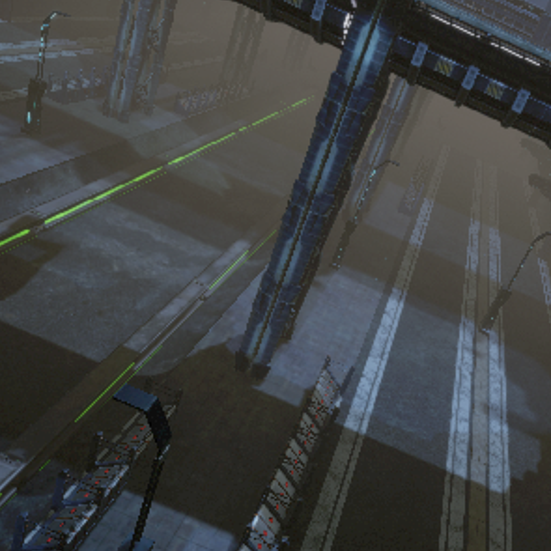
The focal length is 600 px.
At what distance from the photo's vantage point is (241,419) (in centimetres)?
1784

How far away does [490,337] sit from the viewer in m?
26.3

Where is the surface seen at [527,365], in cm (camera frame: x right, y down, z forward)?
(1132, 404, 2507)

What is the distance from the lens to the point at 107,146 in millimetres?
31397

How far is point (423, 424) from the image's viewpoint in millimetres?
19676

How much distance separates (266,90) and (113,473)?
4158 cm

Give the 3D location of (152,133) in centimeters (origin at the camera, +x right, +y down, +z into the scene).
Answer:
(-635, -778, 3510)

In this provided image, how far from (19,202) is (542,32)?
75.6 feet

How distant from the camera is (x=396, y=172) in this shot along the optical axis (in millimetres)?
43445

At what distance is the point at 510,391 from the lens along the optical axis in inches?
902

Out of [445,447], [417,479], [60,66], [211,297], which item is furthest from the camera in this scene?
[60,66]

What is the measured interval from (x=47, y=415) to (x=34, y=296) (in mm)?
6275

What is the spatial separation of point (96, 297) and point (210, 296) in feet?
13.4

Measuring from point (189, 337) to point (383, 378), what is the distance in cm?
697

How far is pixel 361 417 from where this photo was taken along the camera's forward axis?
19.2 m

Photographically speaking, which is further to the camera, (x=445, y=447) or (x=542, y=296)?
(x=542, y=296)

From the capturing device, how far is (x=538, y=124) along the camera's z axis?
13.9 metres

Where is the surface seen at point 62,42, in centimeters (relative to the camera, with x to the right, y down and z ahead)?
(-1345, -1542, 4360)

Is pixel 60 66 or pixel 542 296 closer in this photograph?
pixel 542 296

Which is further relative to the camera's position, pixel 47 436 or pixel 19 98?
pixel 19 98

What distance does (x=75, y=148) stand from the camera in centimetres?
3010

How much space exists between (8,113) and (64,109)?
3.14 metres

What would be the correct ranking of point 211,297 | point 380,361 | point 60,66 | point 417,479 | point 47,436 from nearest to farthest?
point 47,436, point 417,479, point 380,361, point 211,297, point 60,66
